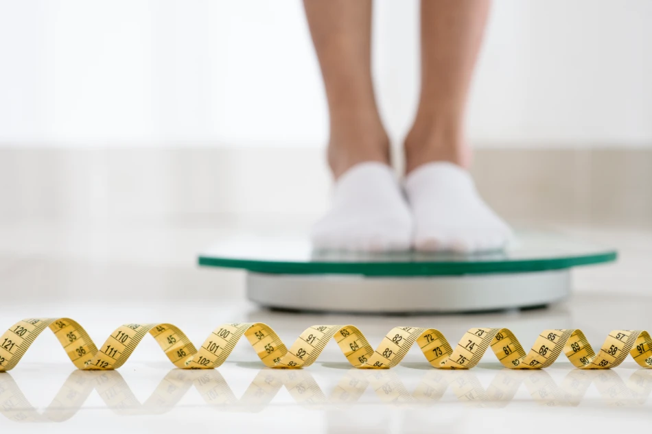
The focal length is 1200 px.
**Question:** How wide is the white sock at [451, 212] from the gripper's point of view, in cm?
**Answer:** Around 9.6 cm, I'd say.

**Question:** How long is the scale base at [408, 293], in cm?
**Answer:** I'd guess 24.9 cm.

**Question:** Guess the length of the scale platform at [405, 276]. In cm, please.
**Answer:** Around 32.6 cm long.

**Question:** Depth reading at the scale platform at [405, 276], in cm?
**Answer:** Close to 93.0 cm.

